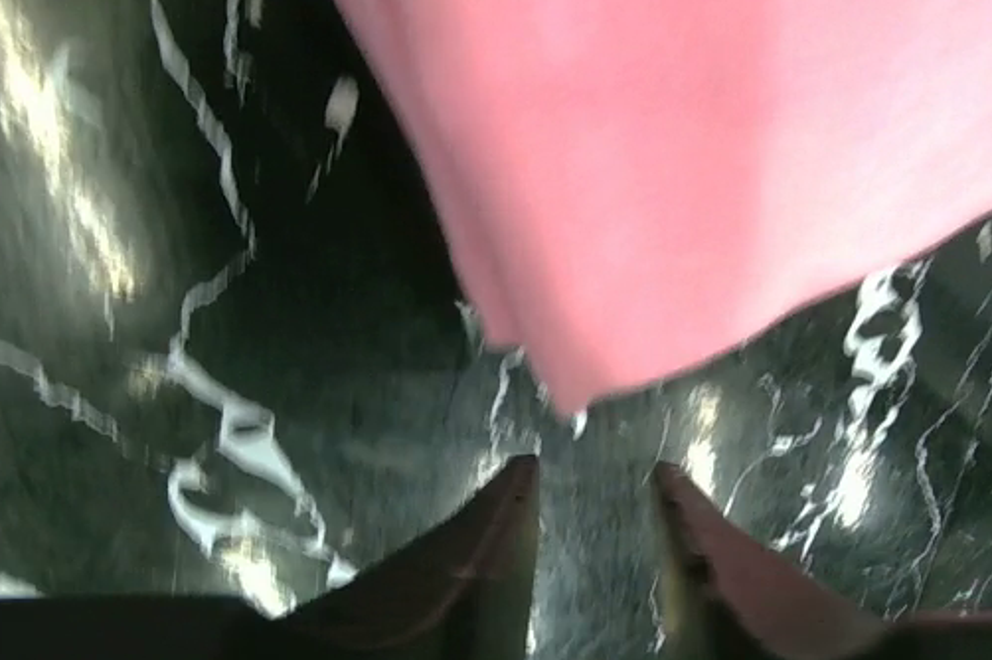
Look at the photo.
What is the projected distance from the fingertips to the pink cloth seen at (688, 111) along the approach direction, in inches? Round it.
Approx. 1 in.
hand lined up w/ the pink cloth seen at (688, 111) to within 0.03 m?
No
